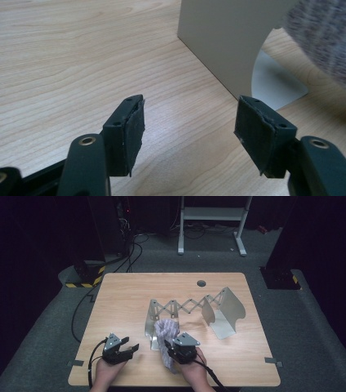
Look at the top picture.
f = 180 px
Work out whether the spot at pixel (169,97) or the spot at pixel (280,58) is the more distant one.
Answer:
The spot at pixel (280,58)
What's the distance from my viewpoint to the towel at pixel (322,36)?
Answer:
Roughly 136mm
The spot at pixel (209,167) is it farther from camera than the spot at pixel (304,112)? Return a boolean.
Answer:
False
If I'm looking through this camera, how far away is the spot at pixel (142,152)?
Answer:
Roughly 124mm
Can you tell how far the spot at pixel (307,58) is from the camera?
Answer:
Roughly 224mm
